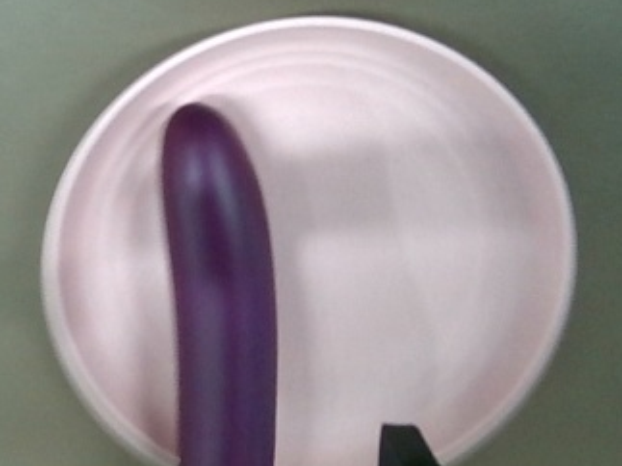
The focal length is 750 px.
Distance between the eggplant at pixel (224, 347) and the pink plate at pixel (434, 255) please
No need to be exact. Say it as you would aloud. Ninety-nine millimetres.
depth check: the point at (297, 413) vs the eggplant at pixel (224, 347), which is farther The point at (297, 413).
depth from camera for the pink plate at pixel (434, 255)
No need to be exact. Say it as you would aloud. Three hundred eight millimetres.
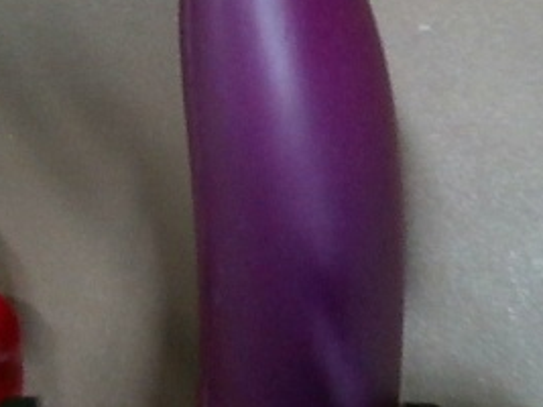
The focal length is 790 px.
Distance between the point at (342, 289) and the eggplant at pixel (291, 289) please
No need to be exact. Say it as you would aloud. Nine millimetres.
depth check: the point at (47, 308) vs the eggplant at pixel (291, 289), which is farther The point at (47, 308).
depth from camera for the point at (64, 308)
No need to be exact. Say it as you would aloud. One hundred seventy-two millimetres.
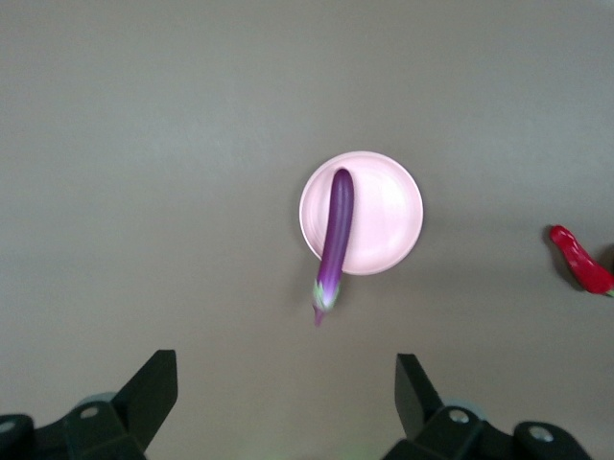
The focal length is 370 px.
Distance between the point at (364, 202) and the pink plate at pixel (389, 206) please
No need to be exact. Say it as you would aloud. Forty-one millimetres.
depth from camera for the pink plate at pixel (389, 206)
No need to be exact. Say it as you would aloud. Six hundred fourteen millimetres.
